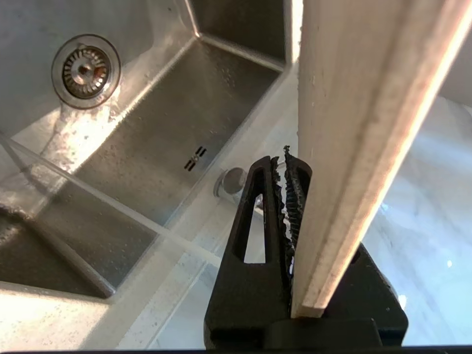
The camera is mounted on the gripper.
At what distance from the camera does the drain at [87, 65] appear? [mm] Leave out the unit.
487
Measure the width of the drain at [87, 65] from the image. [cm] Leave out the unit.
10.8
